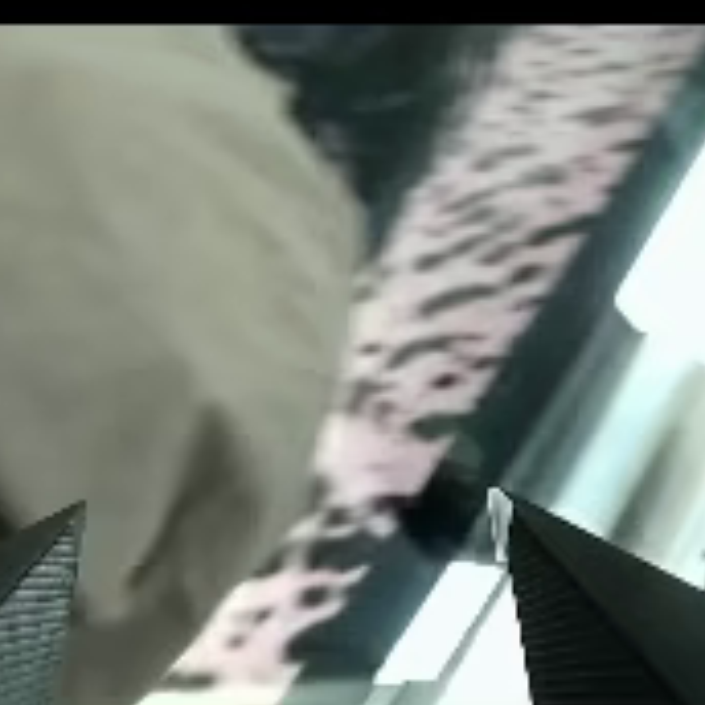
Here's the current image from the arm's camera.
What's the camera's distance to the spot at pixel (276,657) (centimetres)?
47.1 cm
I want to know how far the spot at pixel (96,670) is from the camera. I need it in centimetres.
40.1 cm
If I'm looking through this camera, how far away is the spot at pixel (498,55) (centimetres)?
58.9 cm
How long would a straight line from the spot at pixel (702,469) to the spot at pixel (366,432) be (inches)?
10.0 in
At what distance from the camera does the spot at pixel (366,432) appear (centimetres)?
51.0 cm
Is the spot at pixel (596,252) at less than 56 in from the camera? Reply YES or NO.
YES
